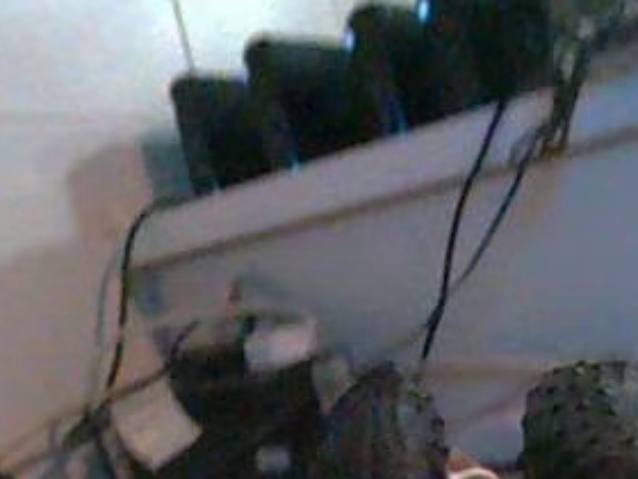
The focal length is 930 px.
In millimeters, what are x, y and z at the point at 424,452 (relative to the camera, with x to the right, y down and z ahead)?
(9, 19, 80)

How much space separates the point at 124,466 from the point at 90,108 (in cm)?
31.9

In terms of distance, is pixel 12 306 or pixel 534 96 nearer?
pixel 534 96

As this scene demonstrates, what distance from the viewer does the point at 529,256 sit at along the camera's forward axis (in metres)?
0.575

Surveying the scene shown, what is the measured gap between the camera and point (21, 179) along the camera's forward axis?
0.754 metres

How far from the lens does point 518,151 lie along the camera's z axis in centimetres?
56.3

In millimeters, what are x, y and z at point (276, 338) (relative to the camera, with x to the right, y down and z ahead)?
(-28, 68, 632)

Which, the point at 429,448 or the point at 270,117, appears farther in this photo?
the point at 270,117

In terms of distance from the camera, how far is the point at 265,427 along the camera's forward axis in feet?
1.958

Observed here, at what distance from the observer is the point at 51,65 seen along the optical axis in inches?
31.60

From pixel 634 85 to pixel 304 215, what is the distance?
0.266 metres

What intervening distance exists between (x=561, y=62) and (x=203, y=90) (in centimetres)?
38.5

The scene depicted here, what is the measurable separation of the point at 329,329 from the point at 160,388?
14.2 centimetres

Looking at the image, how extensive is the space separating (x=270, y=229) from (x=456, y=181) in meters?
0.170

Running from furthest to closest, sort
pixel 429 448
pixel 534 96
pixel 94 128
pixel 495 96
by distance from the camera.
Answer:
pixel 94 128 → pixel 495 96 → pixel 534 96 → pixel 429 448

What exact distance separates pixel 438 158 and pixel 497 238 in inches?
2.58

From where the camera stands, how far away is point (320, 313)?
0.698 m

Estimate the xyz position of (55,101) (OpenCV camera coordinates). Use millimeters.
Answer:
(-213, -111, 795)

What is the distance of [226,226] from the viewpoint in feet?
2.405

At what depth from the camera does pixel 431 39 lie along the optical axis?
0.675 m

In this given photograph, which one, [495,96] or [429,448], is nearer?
[429,448]

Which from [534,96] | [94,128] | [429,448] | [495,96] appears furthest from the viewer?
[94,128]

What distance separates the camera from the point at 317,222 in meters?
0.692
